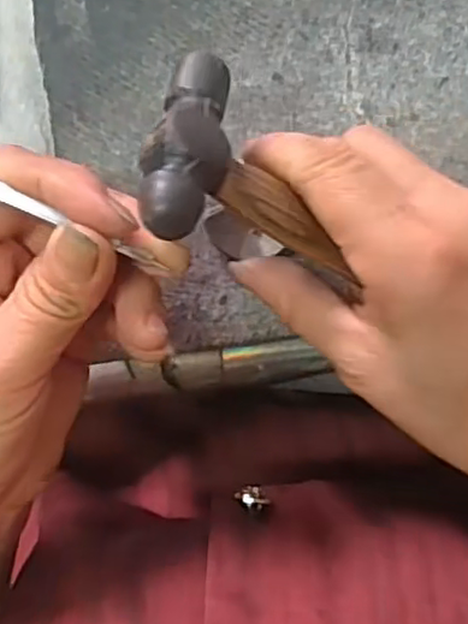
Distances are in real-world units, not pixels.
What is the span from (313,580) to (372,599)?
0.019 meters

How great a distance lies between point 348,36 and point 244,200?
0.090 meters

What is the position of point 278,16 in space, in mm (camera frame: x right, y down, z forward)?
(16, -107, 255)

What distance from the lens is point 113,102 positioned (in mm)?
262

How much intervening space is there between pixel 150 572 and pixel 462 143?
185 millimetres

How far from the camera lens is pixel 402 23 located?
256 mm

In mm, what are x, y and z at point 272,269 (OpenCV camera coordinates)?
(13, -15, 252)

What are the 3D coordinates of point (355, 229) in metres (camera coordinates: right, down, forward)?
(0.034, -0.024, 0.205)

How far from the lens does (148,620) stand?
9.23 inches

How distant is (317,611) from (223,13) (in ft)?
0.660

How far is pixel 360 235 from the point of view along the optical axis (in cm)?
20.4

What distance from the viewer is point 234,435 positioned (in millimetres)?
362

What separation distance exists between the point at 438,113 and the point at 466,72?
1.7 cm

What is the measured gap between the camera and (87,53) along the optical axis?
0.256m

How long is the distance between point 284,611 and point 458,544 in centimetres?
5.9

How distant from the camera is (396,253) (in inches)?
7.79

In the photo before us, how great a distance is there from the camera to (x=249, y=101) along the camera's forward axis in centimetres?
26.3

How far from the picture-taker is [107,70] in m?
0.258
